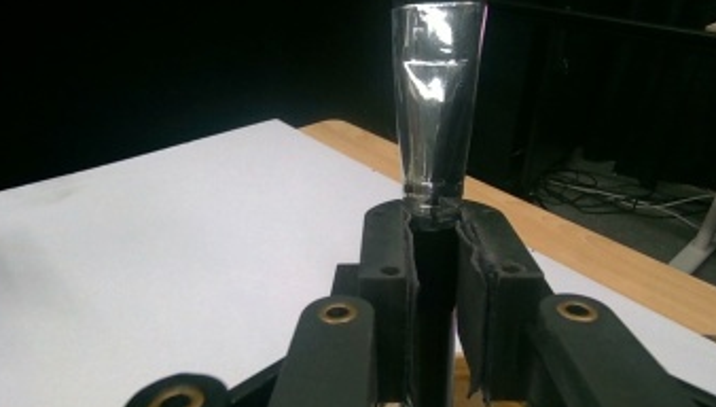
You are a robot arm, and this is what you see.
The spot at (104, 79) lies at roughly 83.2 cm from the camera.
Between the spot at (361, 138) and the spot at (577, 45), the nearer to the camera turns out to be the spot at (361, 138).
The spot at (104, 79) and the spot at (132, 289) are 62.2 cm apart.
